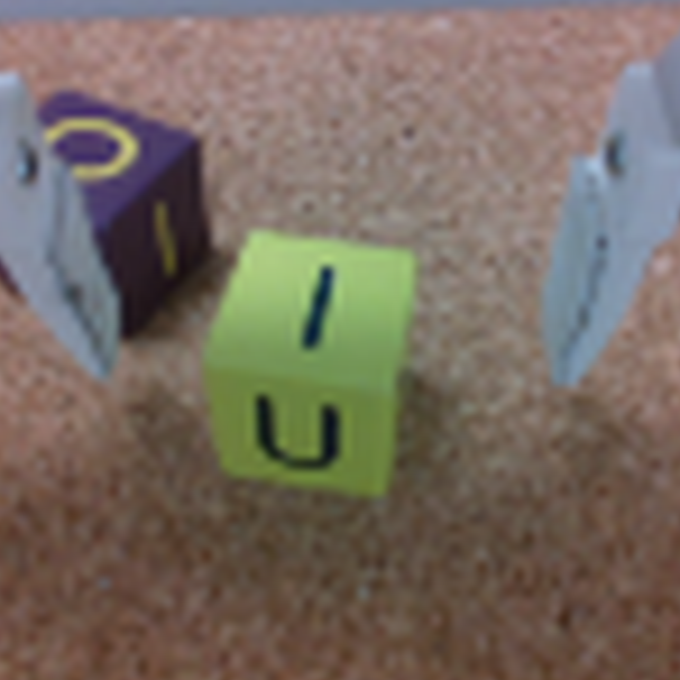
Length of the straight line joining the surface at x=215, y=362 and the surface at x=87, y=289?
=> The distance of the surface at x=215, y=362 from the surface at x=87, y=289 is about 2.8 centimeters.
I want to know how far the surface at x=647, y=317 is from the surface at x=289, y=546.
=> The real-world distance between the surface at x=647, y=317 and the surface at x=289, y=546 is approximately 9.9 centimeters.
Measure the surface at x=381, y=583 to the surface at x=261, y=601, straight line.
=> The surface at x=261, y=601 lies at a distance from the surface at x=381, y=583 of about 2.2 centimeters.
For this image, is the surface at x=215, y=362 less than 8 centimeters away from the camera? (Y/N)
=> N
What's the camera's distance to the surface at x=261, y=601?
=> The z-distance from the camera to the surface at x=261, y=601 is 17.4 centimeters.
